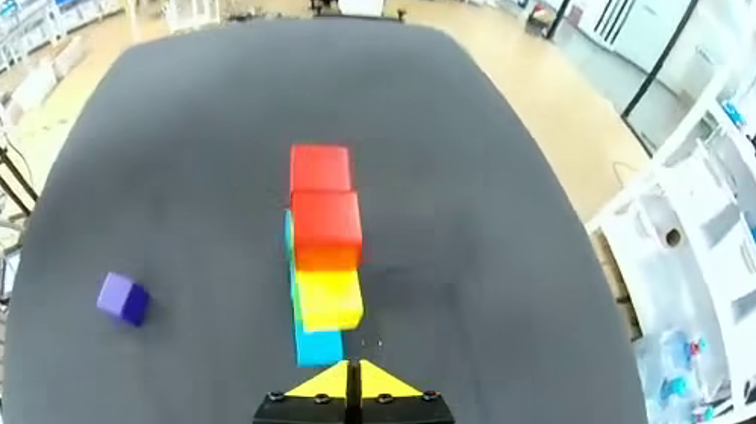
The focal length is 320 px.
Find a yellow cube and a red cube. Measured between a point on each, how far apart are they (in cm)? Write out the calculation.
Yellow cube: at (331, 300), depth ≈ 15.2 cm
Red cube: at (328, 235), depth ≈ 13.6 cm
Offset across the image ≈ 3.1 cm
Depth offset = 15.2 - 13.6 = 1.6 cm
Distance = sqrt(offset across the image^2 + depth offset^2) = sqrt(3.1^2 + 1.6^2) = 3.5 cm
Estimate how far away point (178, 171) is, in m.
0.28
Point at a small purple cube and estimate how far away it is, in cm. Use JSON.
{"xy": [124, 300], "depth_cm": 18.5}
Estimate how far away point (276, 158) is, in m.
0.31
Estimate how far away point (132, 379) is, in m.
0.18
